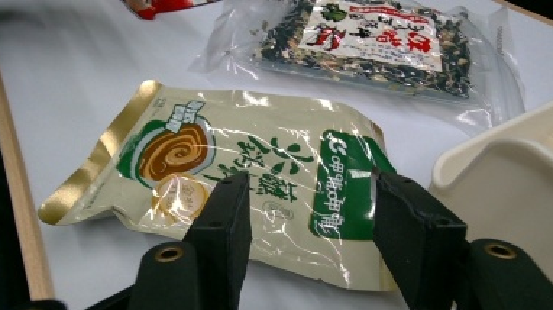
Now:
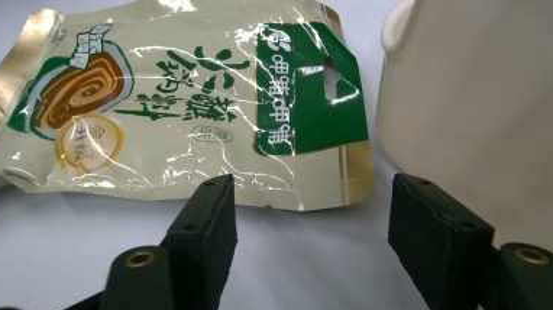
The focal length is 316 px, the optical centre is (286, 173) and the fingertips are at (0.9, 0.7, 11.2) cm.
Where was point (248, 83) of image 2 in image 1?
[310, 174]
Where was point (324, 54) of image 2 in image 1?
[373, 164]
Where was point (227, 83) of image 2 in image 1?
[293, 170]
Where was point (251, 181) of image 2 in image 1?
[306, 256]
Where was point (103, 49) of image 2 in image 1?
[195, 122]
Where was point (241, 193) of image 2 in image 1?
[298, 265]
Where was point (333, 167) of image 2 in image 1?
[374, 257]
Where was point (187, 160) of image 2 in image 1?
[256, 228]
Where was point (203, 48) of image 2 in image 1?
[278, 139]
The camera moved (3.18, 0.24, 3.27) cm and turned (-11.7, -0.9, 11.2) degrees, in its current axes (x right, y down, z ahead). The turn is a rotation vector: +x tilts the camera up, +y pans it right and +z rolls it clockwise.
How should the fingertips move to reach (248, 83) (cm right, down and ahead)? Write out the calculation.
In image 1: (310, 174)
Lens distortion: small
Corrected for the turn = (310, 174) rotated by (11.7, 0.9, -11.2) degrees = (309, 104)
Parallax in x = 309 − 248 = 61 px
Pixels from centre = 309 − 286 = 23 px
Depth = (focal length × move right − pixels from centre × move ahead) ÷ parallax = (316 × 3.18 − 23 × 3.27) ÷ 61 = (1004.88 − 75.21) ÷ 61 = 929.67 ÷ 61 = 15.2 cm
Right of the camera = (x − centre x) × depth ÷ focal length = (248 − 286) × 15.2 ÷ 316 = -1.8 cm
Down from the camera = (y − centre y) × depth ÷ focal length = (83 − 173) × 15.2 ÷ 316 = -4.3 cm
From the fingertips = (right, down, depth) − fingertips = (-1.8, -4.3, 15.2) − (0.9, 0.7, 11.2) = (-2.7, -5.0, 4.0) cm
Between the fingers? no
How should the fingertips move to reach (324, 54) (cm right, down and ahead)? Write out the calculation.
In image 1: (373, 164)
Lens distortion: small
Corrected for the turn = (373, 164) rotated by (11.7, 0.9, -11.2) degrees = (371, 80)
Parallax in x = 371 − 324 = 47 px
Pixels from centre = 371 − 286 = 85 px
Depth = (focal length × move right − pixels from centre × move ahead) ÷ parallax = (316 × 3.18 − 85 × 3.27) ÷ 47 = (1004.88 − 277.95) ÷ 47 = 726.93 ÷ 47 = 15.5 cm
Right of the camera = (x − centre x) × depth ÷ focal length = (324 − 286) × 15.5 ÷ 316 = 1.9 cm
Down from the camera = (y − centre y) × depth ÷ focal length = (54 − 173) × 15.5 ÷ 316 = -5.8 cm
From the fingertips = (right, down, depth) − fingertips = (1.9, -5.8, 15.5) − (0.9, 0.7, 11.2) = (1.0, -6.5, 4.3) cm
Between the fingers? no
